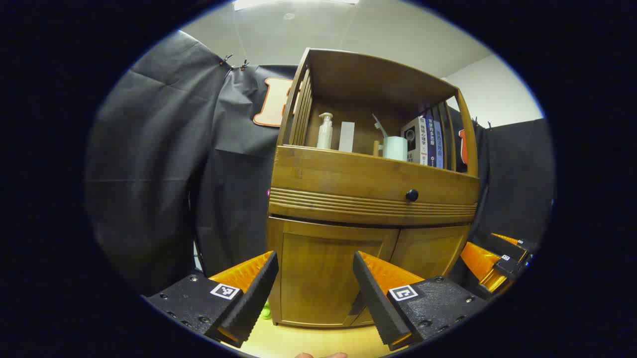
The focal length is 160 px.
From the lens, pixel x=196, y=138 is about 48.4 cm away.
In camera coordinates, pixel x=276, y=176 has a depth of 28.9 cm.
The estimated distance from pixel x=303, y=126 to pixel x=370, y=205 is 41.0 cm.
Pixel x=303, y=126 sits 54.5 cm from the camera.
